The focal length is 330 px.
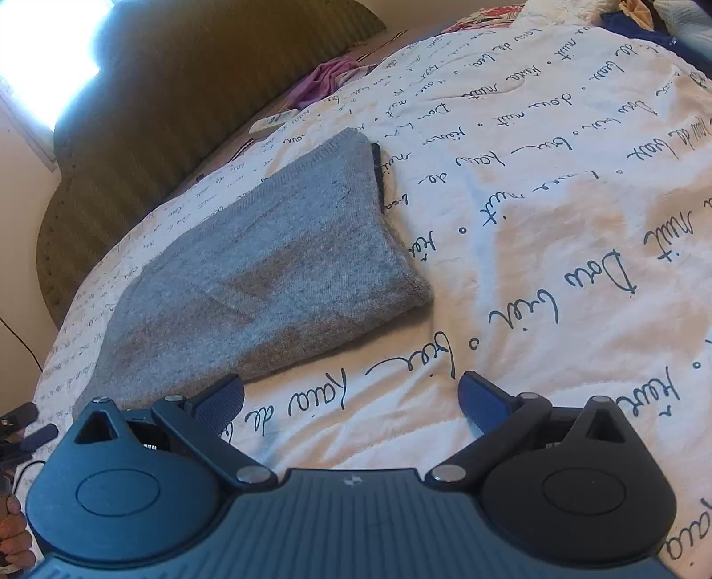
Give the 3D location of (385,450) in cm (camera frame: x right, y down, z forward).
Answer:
(1.4, 6.6, 13.4)

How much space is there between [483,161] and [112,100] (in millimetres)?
1157

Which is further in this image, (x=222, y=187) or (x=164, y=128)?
(x=164, y=128)

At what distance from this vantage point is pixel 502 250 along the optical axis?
16.1 centimetres

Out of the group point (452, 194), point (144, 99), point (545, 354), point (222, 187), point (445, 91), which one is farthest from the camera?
point (144, 99)

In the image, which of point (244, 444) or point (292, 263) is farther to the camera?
point (292, 263)

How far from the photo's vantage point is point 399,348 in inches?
6.40

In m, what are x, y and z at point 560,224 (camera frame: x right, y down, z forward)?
(0.111, -0.040, 0.150)

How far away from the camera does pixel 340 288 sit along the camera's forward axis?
191 millimetres

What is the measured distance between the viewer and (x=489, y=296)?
152mm

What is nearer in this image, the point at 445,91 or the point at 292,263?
the point at 292,263

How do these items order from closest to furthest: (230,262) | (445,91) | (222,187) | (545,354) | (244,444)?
(545,354), (244,444), (230,262), (445,91), (222,187)

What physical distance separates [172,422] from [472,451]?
0.073m

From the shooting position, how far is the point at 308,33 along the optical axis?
3.818 ft

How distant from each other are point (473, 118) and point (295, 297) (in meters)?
0.234

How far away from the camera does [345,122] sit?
40.5 centimetres

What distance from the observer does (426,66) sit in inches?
15.45

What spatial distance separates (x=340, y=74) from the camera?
2.353 ft

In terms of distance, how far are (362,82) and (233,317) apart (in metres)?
0.495

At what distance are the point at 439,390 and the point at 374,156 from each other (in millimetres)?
229

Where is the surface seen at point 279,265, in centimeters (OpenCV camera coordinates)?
(-5.3, -2.5, 23.8)

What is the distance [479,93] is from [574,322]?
285 mm

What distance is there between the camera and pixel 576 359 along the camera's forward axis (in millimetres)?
116
